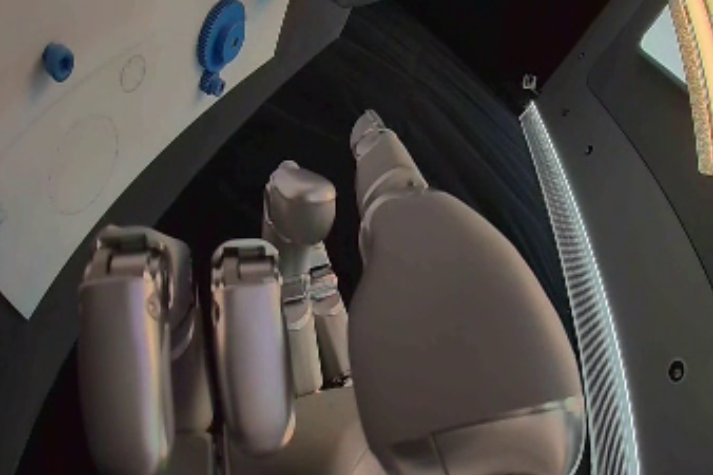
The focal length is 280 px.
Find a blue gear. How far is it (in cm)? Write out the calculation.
Location: (222, 34)
Endpoints: (205, 70), (240, 0)
Size in the image = sqrt((240 - 205)^2 + (70 - 0)^2) = 78 px
Physical size: about 6.1 cm
Distance = focal length * physical size / size in the image = 280 * 6.1 / 78 = 21.9 cm
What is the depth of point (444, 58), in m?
2.216
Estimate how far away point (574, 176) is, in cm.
169.3
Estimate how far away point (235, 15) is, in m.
0.219
